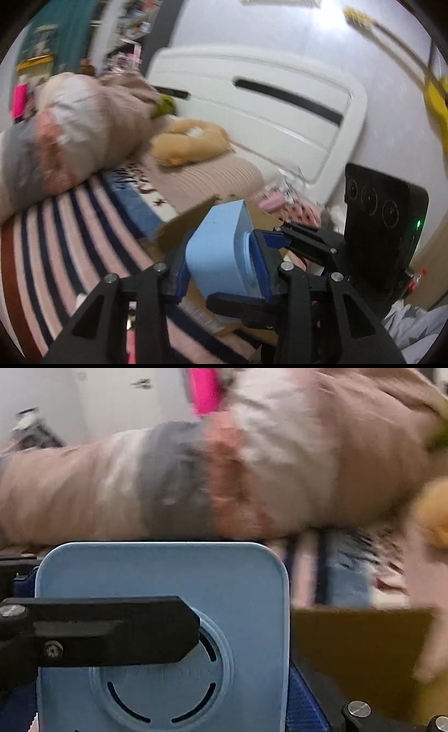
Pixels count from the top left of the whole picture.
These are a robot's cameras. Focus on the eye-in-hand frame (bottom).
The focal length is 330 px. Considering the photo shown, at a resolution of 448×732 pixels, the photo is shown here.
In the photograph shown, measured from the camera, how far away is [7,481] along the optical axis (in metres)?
0.692

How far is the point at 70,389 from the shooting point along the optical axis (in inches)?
119.07

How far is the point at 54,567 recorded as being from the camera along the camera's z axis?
9.1cm

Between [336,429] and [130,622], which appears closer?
[130,622]

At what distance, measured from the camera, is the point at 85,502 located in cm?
67.6

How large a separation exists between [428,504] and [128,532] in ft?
1.941

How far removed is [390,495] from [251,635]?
61.2 cm

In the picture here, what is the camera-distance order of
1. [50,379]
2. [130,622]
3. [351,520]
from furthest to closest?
[50,379] > [351,520] > [130,622]

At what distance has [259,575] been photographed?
0.103 metres

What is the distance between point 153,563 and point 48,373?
3590 millimetres

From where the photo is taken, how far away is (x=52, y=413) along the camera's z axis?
9.236 feet

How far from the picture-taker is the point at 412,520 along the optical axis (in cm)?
58.4

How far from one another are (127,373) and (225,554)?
3.491m

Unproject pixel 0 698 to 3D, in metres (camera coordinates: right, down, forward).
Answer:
(-0.053, 0.038, 0.063)

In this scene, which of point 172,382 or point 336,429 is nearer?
point 336,429

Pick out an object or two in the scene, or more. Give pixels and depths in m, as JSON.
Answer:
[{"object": "open cardboard box", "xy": [402, 680], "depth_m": 0.211}]

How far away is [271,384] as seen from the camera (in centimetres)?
57.0

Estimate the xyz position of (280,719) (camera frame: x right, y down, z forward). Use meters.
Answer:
(0.019, 0.051, 0.093)
